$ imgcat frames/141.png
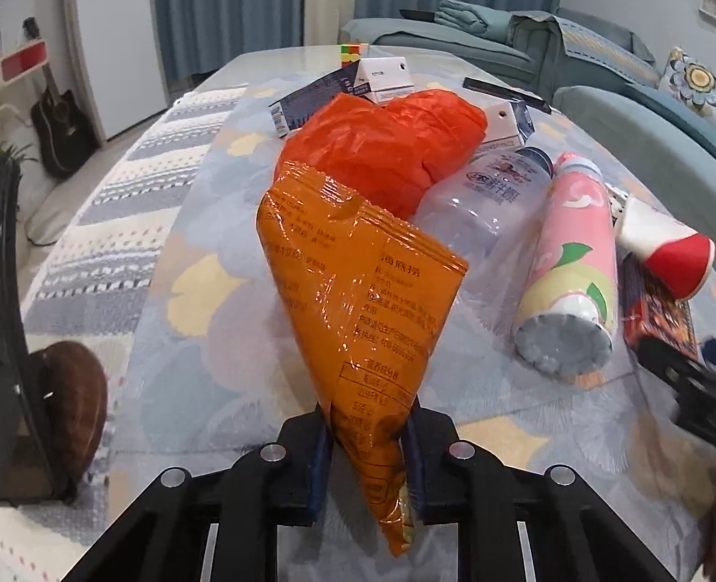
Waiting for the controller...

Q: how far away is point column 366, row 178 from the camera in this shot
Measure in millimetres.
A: 133
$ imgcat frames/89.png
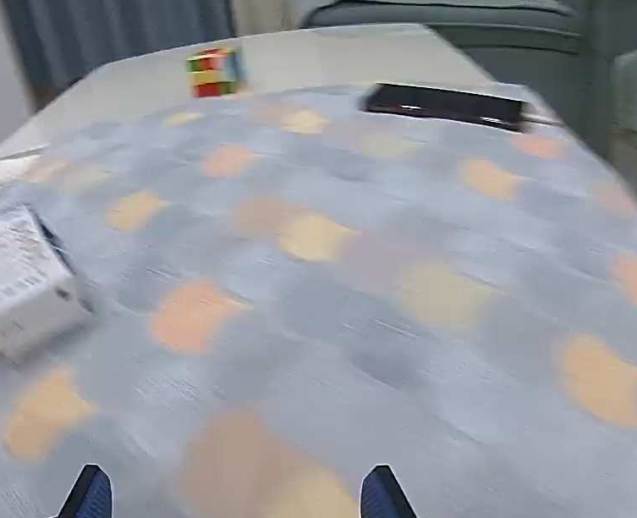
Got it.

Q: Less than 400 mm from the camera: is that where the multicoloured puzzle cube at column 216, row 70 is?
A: No
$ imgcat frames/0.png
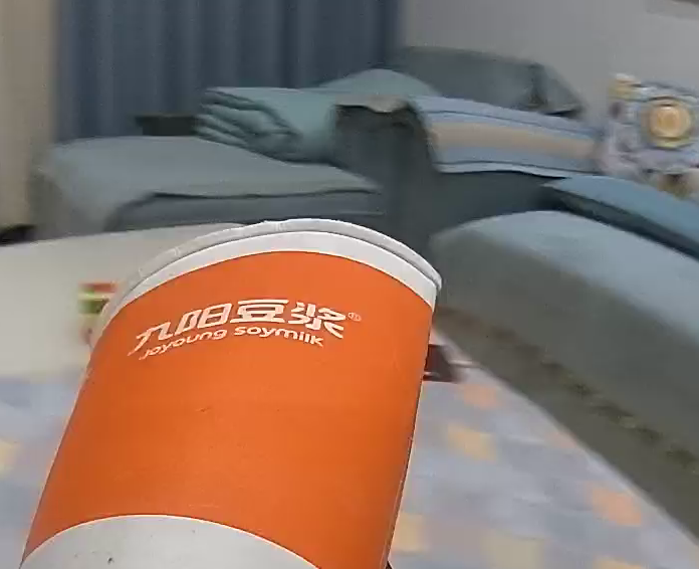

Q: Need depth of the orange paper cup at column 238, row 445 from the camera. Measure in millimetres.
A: 76
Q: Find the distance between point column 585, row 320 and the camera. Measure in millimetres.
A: 1119
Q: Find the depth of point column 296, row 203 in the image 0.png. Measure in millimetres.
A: 1412
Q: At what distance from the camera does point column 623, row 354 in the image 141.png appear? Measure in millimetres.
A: 148
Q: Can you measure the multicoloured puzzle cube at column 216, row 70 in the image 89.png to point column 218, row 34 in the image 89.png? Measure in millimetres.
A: 1617
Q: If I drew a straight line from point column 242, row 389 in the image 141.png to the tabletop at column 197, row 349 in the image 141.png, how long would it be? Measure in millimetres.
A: 34
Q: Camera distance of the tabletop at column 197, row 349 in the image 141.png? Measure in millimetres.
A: 148
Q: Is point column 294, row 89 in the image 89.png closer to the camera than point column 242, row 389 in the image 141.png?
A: No
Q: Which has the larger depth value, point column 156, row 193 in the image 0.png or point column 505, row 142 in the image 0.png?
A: point column 505, row 142 in the image 0.png
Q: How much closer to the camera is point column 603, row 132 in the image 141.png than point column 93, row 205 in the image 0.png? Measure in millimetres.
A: 450
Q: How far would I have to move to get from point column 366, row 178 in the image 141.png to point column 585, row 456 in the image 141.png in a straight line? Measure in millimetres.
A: 161
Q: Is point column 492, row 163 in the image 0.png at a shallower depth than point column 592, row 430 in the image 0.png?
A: No
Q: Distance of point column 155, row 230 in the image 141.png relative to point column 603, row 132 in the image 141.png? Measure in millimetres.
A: 1232
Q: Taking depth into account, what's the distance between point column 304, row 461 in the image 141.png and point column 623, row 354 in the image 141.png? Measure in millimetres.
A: 187
